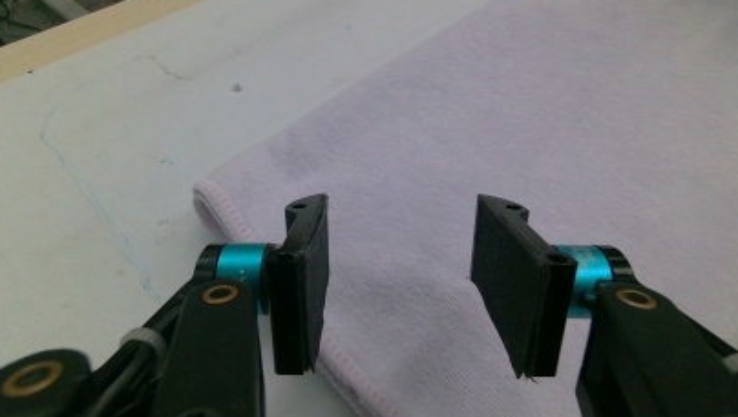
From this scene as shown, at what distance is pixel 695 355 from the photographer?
0.186 ft

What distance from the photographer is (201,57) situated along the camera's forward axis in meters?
0.236

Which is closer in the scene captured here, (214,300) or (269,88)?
(214,300)

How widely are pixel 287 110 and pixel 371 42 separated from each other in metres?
0.076

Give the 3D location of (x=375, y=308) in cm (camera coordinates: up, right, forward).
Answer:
(-3.9, 0.2, 15.4)

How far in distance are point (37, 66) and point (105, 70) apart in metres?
0.042

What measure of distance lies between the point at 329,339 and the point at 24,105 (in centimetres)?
21.3

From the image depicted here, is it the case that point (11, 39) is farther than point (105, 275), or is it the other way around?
point (11, 39)

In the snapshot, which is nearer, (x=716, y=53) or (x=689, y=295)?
(x=689, y=295)

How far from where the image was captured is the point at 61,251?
0.164m

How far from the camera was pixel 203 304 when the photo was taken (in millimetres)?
65

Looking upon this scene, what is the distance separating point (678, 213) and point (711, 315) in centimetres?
4.8

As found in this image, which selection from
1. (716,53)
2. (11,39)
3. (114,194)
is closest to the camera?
(114,194)

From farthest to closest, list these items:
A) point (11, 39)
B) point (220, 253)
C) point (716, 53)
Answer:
point (11, 39) > point (716, 53) > point (220, 253)

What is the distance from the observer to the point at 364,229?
173 millimetres

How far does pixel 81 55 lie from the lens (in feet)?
0.772

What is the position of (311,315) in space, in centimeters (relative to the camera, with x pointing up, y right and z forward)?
(-2.1, -1.2, 7.9)

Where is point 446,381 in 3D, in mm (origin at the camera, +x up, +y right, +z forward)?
(-61, 27, 140)

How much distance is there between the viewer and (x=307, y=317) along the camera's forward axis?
7.6 centimetres

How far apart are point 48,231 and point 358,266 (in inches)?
5.35

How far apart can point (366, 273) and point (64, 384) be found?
0.384 feet

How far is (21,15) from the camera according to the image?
132.9 cm

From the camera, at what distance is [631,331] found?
0.061 m
